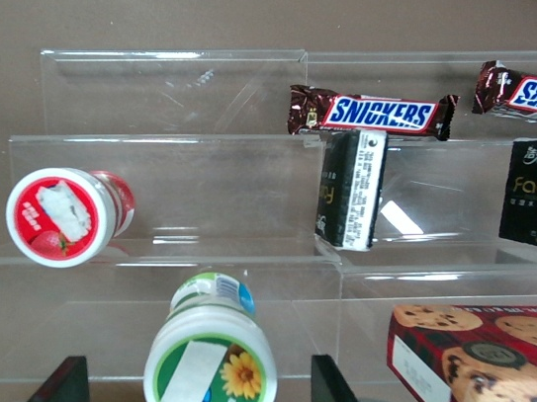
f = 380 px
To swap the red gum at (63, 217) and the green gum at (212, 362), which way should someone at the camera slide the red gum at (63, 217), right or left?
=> right
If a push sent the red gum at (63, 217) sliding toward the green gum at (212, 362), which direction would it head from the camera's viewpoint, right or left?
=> right
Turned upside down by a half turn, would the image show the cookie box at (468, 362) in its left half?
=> yes
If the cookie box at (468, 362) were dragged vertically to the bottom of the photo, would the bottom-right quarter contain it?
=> yes
